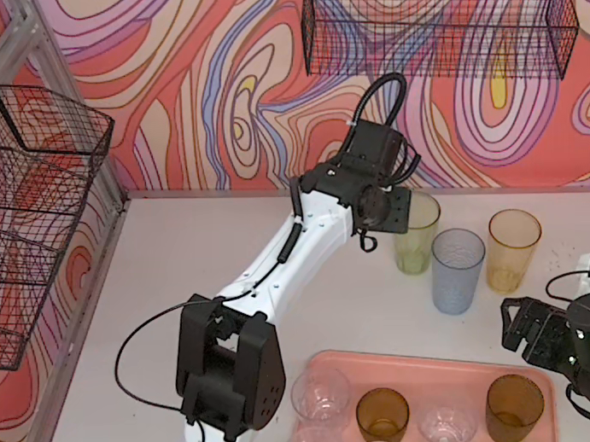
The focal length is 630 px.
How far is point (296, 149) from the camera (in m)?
1.200
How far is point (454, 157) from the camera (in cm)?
122.0
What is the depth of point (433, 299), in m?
1.062
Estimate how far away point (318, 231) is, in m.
0.664
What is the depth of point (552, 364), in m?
0.706
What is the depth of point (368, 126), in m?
0.773
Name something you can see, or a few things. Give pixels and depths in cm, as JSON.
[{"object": "brown short cup", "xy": [382, 410], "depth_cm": 87.2}, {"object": "tall orange cup", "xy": [513, 234], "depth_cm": 98.9}]
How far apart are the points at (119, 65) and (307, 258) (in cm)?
63.2
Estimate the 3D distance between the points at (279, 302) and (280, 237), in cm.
7.6
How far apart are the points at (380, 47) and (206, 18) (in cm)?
28.1
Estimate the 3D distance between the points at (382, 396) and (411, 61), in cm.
56.9
